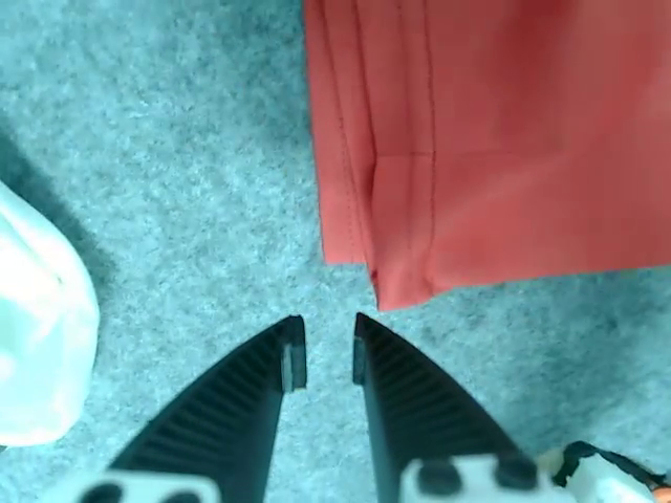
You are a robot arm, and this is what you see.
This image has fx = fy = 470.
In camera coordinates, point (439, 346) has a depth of 0.202 m.
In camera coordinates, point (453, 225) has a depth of 0.171 m.
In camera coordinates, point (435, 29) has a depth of 0.142 m.
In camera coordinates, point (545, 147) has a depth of 0.160 m.
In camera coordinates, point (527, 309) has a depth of 0.197 m.
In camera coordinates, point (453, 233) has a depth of 0.173 m.
